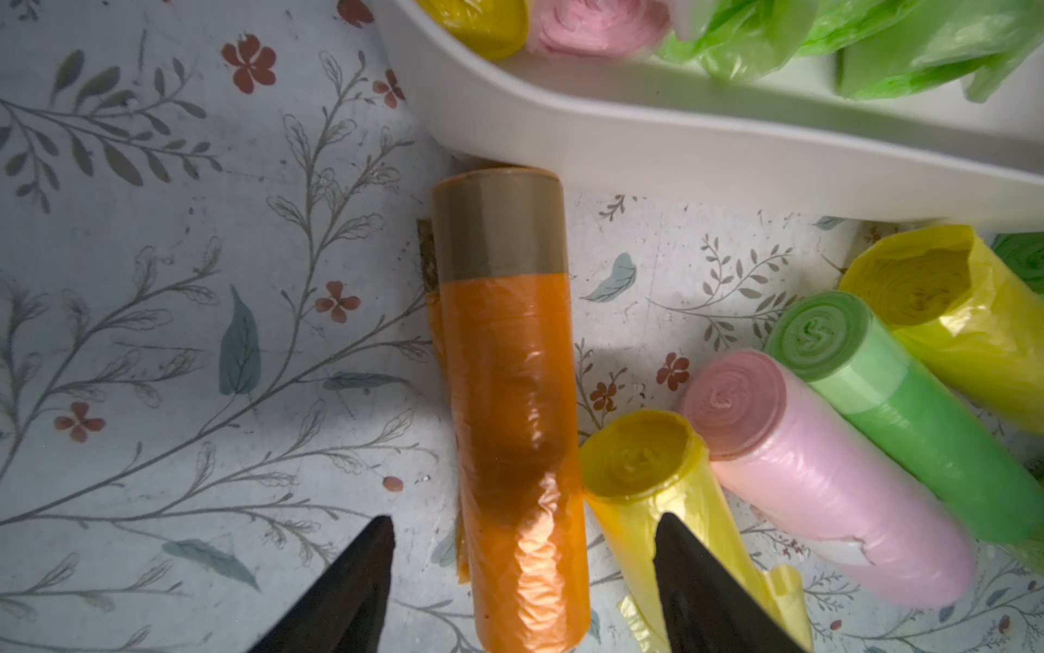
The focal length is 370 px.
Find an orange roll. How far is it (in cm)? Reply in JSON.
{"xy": [498, 221], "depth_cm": 10.7}
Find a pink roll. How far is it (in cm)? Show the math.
Position in the image: (791, 456)
Edges: (789, 533), (868, 440)
Span in pixels = √((868 − 789)² + (533 − 440)²) = 122 px
Physical span ≈ 4.5 cm
Depth = focal length × physical span / span in pixels = 370 × 4.5 / 122 = 13.6 cm
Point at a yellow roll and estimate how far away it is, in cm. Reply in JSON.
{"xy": [940, 316], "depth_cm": 14.4}
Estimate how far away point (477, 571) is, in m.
0.120
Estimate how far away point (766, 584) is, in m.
0.140
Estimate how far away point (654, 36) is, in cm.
12.7
